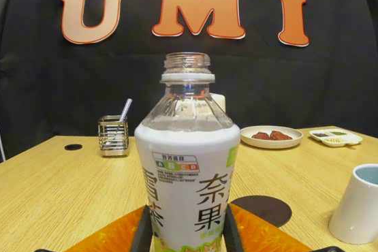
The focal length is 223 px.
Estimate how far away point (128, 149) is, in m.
0.506
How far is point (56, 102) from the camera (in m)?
0.737
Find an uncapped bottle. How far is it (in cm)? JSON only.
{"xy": [188, 181], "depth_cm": 10.0}
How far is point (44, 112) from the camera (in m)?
0.739
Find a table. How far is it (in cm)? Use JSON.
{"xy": [19, 201], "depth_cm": 23.9}
